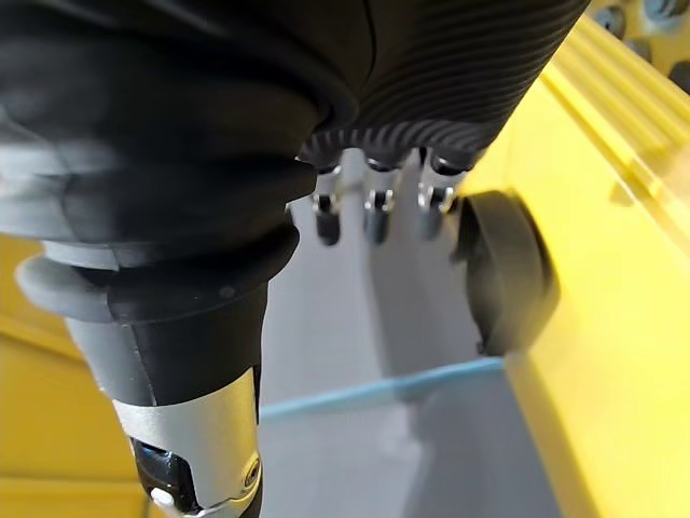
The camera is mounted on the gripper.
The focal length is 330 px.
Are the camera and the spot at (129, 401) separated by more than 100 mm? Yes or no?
No
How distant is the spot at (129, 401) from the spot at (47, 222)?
43 mm
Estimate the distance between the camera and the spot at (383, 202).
188 mm
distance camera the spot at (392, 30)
61 mm
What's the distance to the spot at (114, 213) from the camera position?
47 mm
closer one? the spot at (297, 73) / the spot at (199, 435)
The spot at (297, 73)
